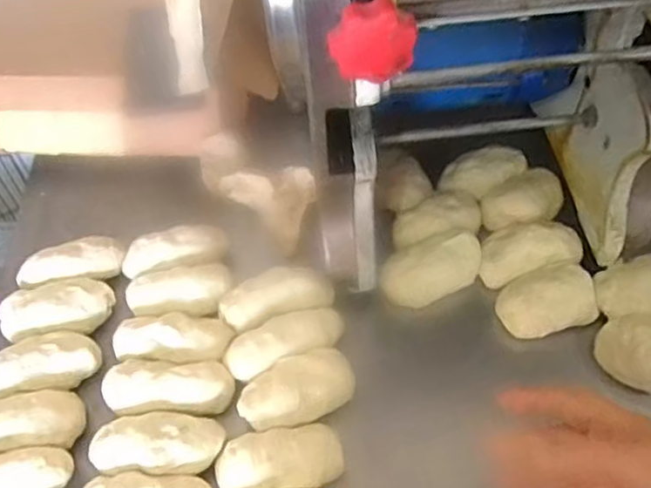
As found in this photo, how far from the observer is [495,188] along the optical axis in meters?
0.645

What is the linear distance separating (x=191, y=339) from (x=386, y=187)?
0.768 feet

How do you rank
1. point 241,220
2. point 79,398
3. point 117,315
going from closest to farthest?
1. point 79,398
2. point 117,315
3. point 241,220

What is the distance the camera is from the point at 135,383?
541mm

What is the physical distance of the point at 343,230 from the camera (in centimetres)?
55.5

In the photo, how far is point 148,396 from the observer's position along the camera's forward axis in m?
0.536

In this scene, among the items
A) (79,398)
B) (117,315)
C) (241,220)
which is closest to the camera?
(79,398)

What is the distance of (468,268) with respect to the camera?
1.959 feet

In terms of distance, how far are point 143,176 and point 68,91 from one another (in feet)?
0.396

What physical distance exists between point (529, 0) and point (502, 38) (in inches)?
4.97

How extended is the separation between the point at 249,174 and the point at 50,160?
237 millimetres

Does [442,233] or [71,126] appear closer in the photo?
[442,233]

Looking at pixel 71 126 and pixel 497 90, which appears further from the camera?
pixel 71 126

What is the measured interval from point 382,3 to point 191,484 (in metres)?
0.362

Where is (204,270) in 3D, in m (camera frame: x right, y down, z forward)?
(-0.111, 0.024, 0.609)

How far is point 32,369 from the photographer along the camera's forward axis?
56.8 centimetres

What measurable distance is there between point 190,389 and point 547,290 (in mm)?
307

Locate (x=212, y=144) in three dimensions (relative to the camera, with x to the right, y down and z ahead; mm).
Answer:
(-119, -104, 698)

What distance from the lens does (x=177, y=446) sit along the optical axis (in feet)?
1.658

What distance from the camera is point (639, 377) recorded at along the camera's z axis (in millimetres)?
535

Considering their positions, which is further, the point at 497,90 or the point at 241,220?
the point at 241,220

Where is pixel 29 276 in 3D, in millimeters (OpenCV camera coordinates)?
(-279, 31, 627)

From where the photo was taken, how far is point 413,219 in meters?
0.625
